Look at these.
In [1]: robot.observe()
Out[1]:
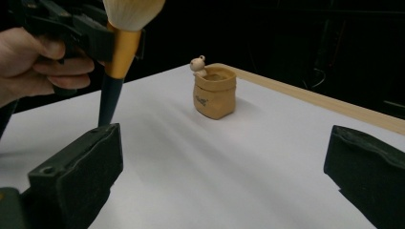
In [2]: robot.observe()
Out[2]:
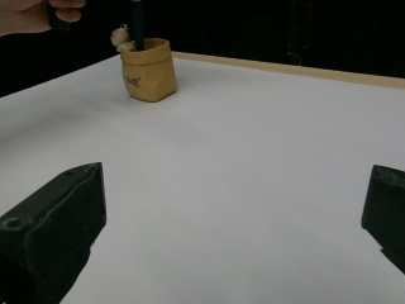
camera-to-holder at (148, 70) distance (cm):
39.4
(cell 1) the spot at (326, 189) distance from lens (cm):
24.2
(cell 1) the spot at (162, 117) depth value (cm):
40.1
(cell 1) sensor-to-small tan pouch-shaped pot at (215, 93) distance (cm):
35.9
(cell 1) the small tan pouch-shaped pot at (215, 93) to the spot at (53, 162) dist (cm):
31.6
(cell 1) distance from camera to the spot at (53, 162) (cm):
5.2
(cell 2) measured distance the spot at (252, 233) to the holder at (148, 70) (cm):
28.5
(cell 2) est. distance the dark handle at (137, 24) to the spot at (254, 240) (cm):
32.9
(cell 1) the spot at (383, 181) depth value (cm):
6.4
